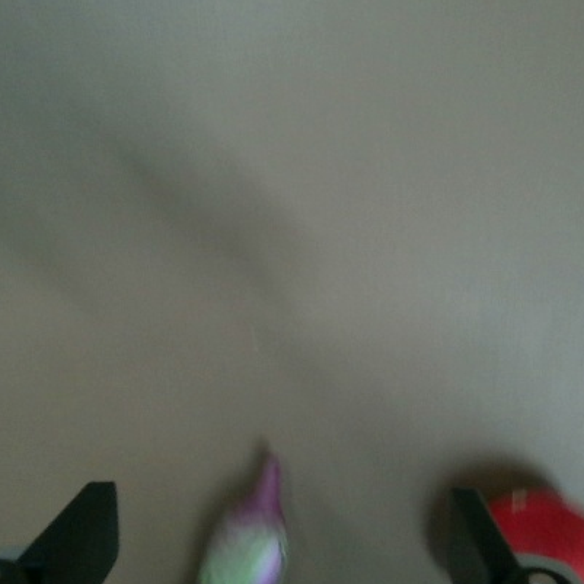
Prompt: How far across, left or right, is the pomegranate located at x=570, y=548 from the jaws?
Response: Right 4.7 inches

